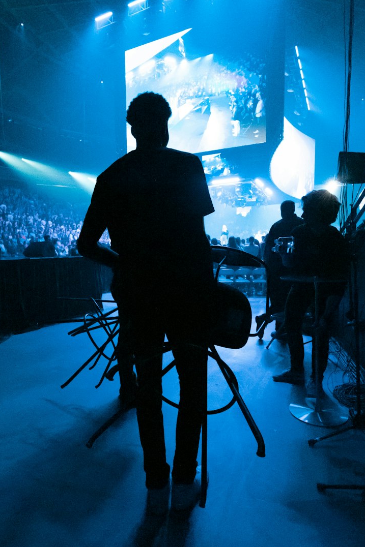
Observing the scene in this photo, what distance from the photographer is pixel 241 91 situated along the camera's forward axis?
1156 centimetres

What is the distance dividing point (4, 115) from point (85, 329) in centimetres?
1448

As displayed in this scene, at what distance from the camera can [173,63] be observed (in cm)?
1252

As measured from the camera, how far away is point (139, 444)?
1856 mm

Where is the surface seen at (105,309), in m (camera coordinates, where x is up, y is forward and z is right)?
(-0.70, 6.46, -1.52)

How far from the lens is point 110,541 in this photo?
119 cm

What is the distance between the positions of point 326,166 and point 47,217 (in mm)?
13299

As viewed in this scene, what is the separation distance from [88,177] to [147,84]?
7111mm

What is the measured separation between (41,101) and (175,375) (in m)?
15.2

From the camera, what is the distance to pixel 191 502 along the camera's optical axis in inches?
53.2

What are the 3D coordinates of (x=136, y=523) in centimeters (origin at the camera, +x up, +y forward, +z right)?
(-98, 127, -18)

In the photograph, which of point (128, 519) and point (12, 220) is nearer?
point (128, 519)

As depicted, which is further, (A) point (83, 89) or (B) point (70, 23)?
(A) point (83, 89)

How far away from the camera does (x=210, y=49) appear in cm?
1192

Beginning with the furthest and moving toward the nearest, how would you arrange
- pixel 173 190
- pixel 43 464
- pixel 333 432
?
pixel 333 432 > pixel 43 464 > pixel 173 190

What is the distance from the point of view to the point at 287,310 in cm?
285

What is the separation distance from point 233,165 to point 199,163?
12868mm

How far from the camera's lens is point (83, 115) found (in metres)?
16.1

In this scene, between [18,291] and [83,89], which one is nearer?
[18,291]

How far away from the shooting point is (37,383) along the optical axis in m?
2.77

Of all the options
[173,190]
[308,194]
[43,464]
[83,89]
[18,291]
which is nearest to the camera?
[173,190]

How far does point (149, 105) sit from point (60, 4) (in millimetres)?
14085

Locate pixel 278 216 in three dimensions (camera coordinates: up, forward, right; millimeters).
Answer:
(3389, 19730, 5689)
